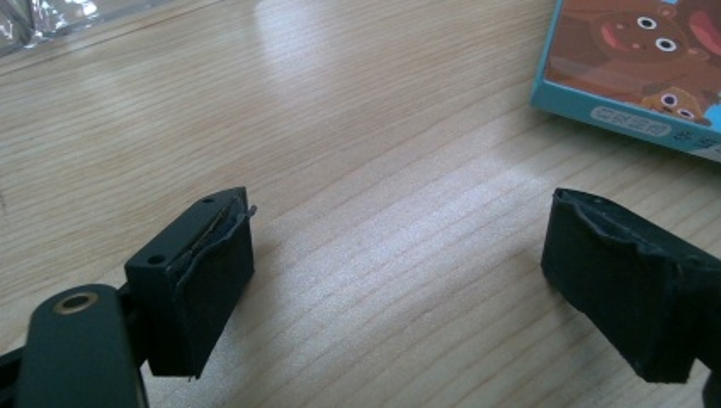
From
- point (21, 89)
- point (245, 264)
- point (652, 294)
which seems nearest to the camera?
point (652, 294)

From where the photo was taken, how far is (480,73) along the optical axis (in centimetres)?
13.2

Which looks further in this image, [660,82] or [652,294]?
[660,82]

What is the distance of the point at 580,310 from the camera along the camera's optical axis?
81 mm

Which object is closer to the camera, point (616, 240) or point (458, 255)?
point (616, 240)

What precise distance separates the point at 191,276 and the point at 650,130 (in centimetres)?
12.0

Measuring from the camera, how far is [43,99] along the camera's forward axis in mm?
130

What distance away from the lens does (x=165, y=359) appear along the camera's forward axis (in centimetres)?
6.5

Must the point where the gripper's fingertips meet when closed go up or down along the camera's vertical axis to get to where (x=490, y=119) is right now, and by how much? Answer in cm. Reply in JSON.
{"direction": "up", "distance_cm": 3.0}

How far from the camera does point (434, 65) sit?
134 mm

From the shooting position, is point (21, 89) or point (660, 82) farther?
point (21, 89)

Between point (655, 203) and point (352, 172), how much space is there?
0.091m

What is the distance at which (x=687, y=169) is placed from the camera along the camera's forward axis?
114 millimetres

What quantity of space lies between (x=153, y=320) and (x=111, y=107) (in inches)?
3.89

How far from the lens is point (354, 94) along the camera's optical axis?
12.9 cm

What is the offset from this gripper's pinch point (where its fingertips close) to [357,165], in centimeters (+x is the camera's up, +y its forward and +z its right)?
(1.4, 0.4, -1.1)

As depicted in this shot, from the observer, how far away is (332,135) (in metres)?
0.121

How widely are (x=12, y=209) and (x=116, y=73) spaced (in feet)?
0.188

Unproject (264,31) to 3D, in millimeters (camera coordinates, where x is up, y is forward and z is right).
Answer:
(68, 144, -38)

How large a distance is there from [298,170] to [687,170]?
12.1 cm

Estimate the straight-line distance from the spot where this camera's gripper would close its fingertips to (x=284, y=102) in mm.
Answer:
54

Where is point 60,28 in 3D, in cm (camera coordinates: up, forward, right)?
(7.0, 14.7, -12.0)

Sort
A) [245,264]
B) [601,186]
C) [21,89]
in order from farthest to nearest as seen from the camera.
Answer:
[21,89]
[601,186]
[245,264]

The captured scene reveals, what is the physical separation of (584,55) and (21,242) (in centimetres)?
17.2

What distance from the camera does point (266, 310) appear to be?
0.096 meters

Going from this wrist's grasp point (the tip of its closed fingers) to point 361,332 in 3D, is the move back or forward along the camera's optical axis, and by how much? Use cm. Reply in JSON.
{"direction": "back", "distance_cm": 1.8}

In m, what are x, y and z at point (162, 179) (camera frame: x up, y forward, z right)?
(0.008, 0.115, -0.062)
